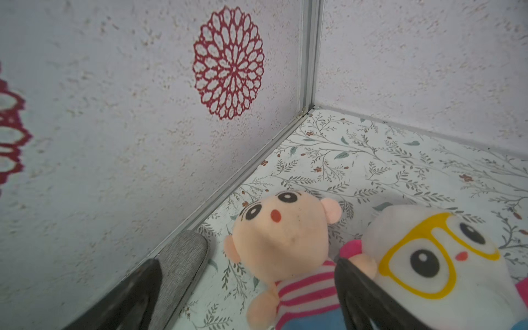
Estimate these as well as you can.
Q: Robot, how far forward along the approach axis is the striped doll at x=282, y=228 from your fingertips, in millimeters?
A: 76 mm
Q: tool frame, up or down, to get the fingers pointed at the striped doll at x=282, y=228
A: Down
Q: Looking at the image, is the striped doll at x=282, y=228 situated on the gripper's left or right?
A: Right
